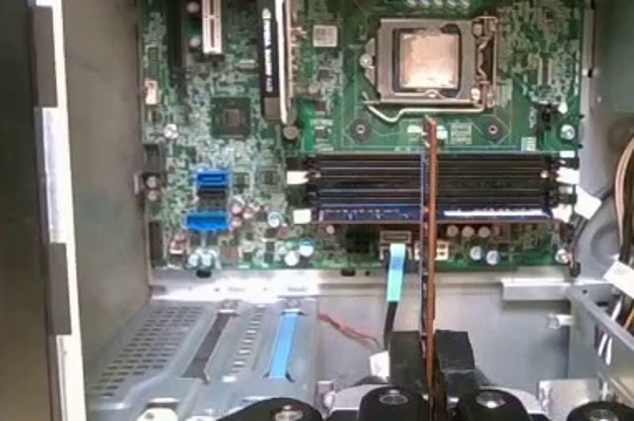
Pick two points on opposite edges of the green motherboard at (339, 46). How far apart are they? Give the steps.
Physical size ≈ 24.3 cm
Edge pixels: (141, 46), (580, 46)
Size in the image = 580 − 141 = 439 px
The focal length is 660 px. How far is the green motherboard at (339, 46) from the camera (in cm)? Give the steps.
Distance from the camera = focal length × physical size / size in the image = 660 × 24.3 / 439 = 36.5 cm
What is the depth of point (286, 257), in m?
0.375
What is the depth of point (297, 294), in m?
0.392
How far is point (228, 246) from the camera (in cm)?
37.2
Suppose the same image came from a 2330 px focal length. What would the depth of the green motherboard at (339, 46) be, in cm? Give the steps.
Distance from the camera = focal length × physical size / size in the image = 2330 × 24.3 / 439 = 129.0 cm
